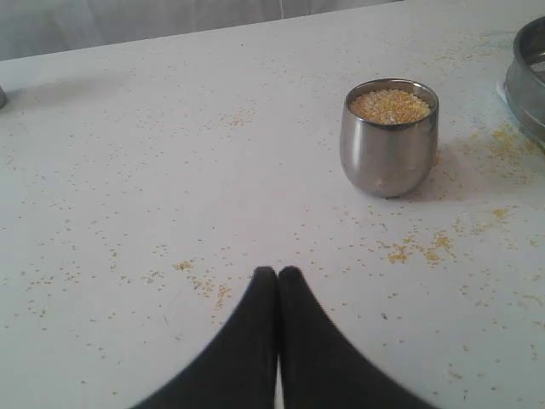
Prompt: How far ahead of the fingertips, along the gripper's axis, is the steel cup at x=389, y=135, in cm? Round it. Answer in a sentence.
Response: The axial distance from the jaws to the steel cup at x=389, y=135 is 18 centimetres.

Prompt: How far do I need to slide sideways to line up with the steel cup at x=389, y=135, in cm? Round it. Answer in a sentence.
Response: To be in line with the steel cup at x=389, y=135, the fingertips should slide 8 centimetres right.

